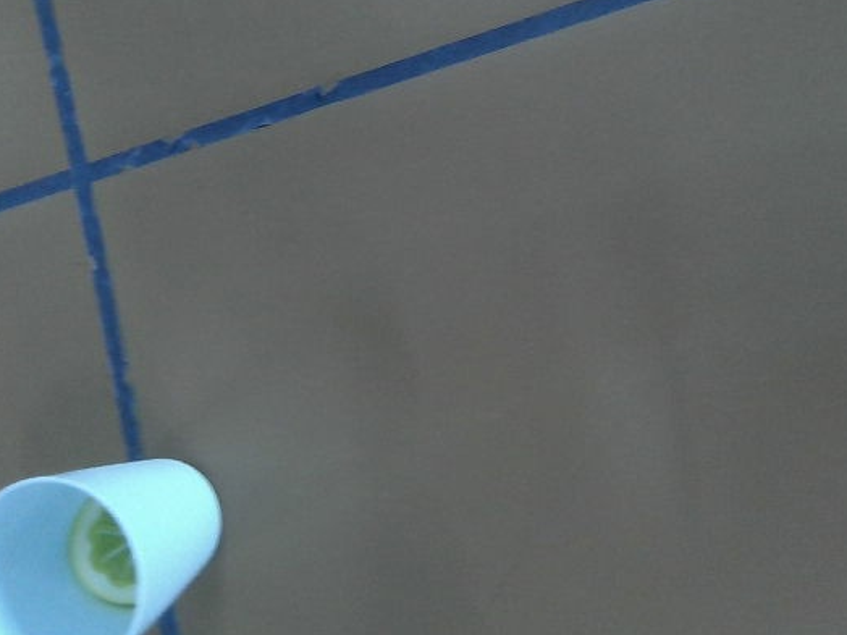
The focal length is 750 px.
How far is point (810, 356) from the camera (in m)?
0.304
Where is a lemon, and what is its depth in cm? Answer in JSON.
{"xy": [97, 546], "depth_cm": 32.8}
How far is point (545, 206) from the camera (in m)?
0.326
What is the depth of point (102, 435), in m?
0.362
